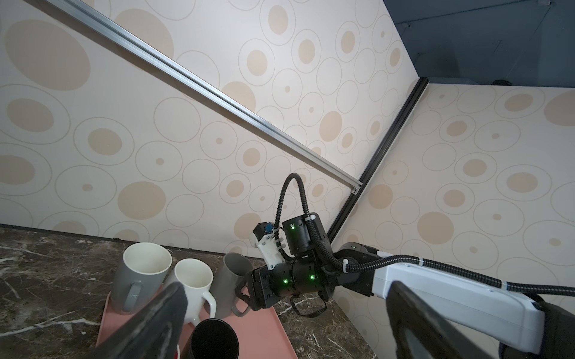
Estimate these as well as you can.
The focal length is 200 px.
- Starting from the centre of the picture, which direction leads toward the white mug located at (192, 273), left or right?
- left
- Which side should I shove the white mug located at (192, 273) from, left or right, so it slides out of the frame across the closer side edge?
- right
- If the gripper swept sideways toward the handle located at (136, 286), which of its sides, left or right, would the gripper reach first, as seen from the camera?
- right
